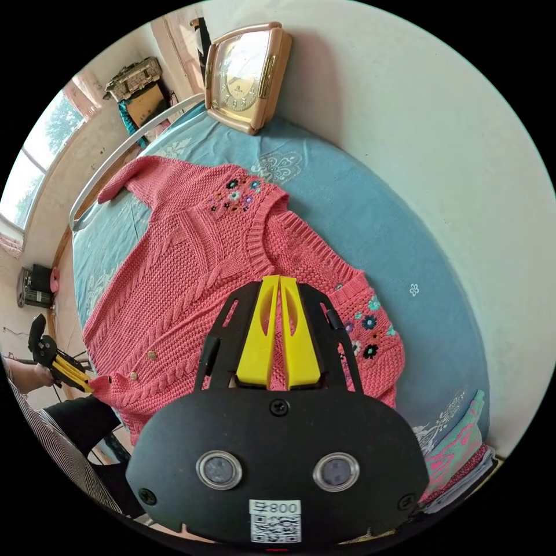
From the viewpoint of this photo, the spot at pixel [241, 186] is 23.7 centimetres away.
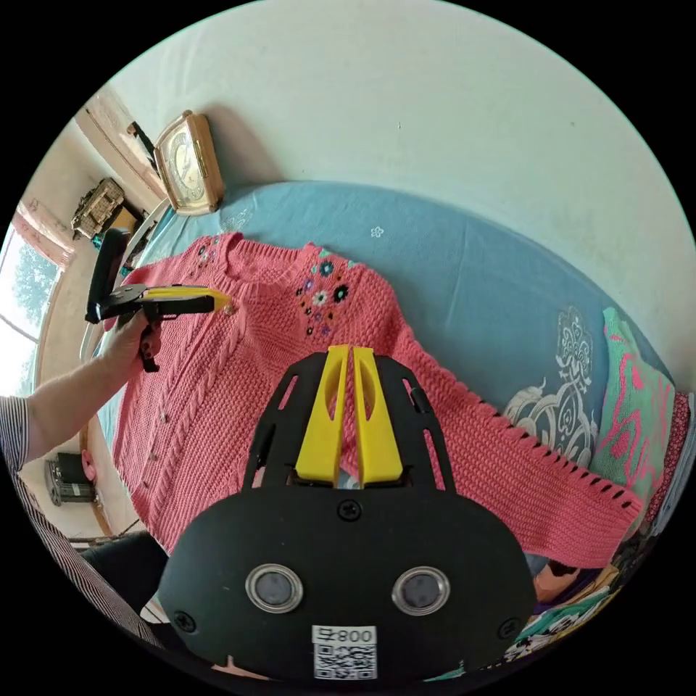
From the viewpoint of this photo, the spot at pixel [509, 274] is 20.8 centimetres away.
